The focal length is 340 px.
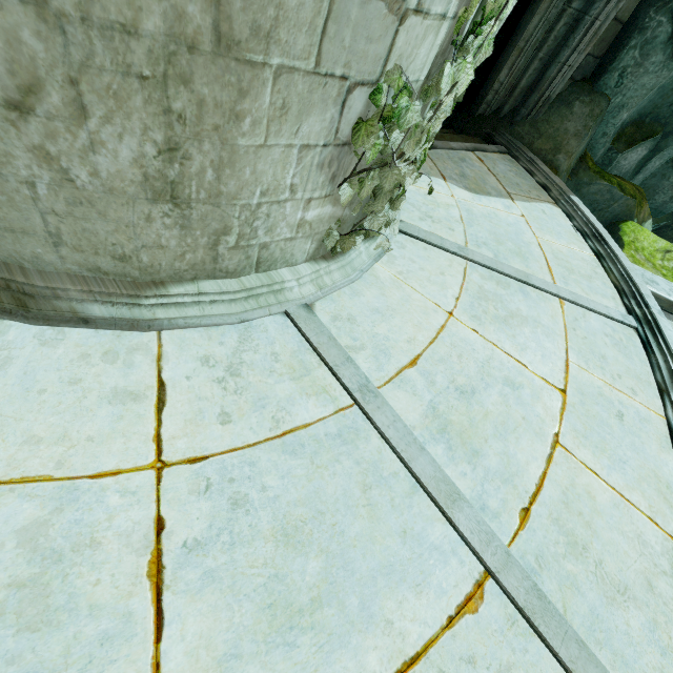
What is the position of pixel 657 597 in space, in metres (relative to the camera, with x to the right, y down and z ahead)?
(2.42, 1.97, 2.54)

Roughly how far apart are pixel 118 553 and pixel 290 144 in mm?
2452

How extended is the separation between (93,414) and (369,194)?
2.52 metres

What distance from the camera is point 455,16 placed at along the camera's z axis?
86.4 inches

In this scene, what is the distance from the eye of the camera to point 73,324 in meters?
2.28

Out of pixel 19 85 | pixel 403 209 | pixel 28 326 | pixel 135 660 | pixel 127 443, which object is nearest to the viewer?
pixel 19 85

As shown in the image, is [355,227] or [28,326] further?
[355,227]

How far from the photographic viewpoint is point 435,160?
233 inches

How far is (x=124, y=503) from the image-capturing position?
185 centimetres

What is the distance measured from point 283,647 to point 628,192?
34.4 feet

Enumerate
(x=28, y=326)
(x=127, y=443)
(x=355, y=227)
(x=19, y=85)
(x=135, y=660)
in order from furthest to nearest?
(x=355, y=227) > (x=28, y=326) > (x=127, y=443) > (x=135, y=660) > (x=19, y=85)

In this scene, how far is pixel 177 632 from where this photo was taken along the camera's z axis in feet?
5.37

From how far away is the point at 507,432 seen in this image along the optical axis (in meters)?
2.98

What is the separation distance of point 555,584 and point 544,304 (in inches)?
125

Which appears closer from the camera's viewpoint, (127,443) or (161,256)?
(127,443)

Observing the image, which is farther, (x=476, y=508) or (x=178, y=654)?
(x=476, y=508)

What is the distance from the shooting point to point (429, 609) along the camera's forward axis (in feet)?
6.64

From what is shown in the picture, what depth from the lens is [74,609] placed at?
5.16 ft

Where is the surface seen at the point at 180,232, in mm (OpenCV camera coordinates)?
(-1032, -685, 2225)

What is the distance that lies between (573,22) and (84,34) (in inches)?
342

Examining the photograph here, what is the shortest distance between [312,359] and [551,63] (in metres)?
8.10

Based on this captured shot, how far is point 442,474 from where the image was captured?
2.51 metres

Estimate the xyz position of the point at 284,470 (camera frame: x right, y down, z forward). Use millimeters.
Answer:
(-342, 881, 2211)
